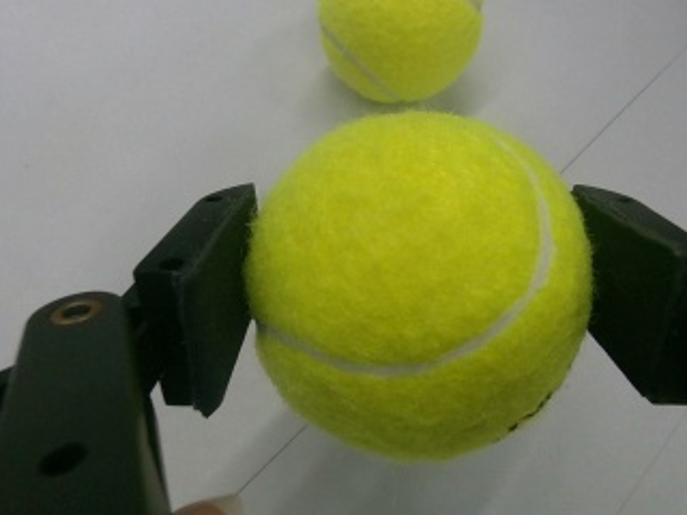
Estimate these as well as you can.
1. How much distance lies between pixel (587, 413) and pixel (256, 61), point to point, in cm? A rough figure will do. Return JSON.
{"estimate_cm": 20}
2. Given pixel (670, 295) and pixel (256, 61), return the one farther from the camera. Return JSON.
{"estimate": "pixel (256, 61)"}
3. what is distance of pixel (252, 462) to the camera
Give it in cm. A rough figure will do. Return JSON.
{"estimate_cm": 15}
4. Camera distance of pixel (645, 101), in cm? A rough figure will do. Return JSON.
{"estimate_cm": 21}
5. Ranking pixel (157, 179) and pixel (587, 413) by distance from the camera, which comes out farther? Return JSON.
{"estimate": "pixel (157, 179)"}
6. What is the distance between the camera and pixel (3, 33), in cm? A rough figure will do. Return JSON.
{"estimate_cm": 23}
